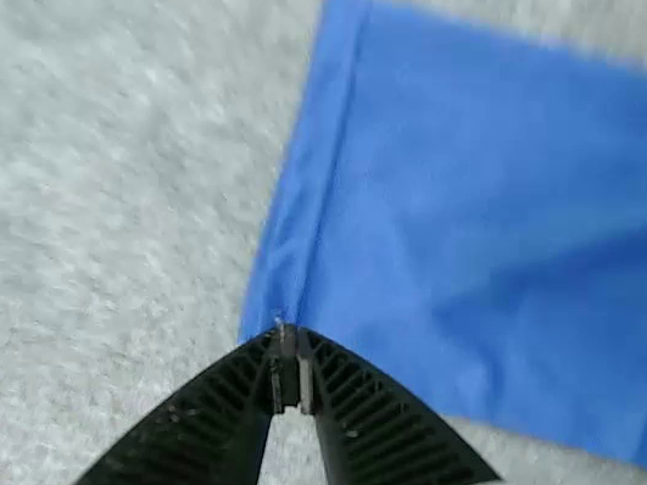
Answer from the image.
[request] Estimate how far from the lens the blue shirt at pixel 492,244 is.
[reply] Around 222 mm
[request] I'm wondering how far the spot at 375,271 is from the blue shirt at pixel 492,244.
[reply] Around 47 mm
[request] Estimate the true distance between the spot at 172,324 and the spot at 23,244.
[reply] Around 71 mm
[request] From where the camera stands, is the spot at 159,469 or the spot at 172,324 closer?
[reply] The spot at 159,469
